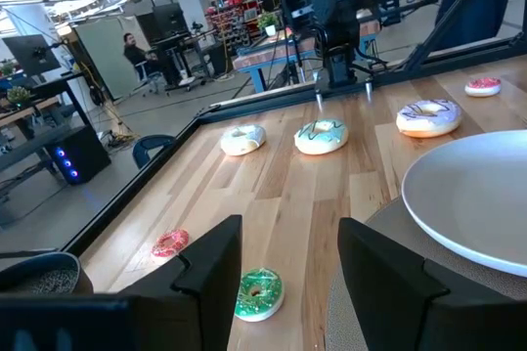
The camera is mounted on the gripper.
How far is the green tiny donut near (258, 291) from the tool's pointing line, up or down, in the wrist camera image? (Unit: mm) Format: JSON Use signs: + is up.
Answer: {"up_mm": -127}
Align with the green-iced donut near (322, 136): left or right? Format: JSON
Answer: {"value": "right"}
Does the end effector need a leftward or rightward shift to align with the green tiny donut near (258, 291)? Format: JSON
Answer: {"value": "left"}
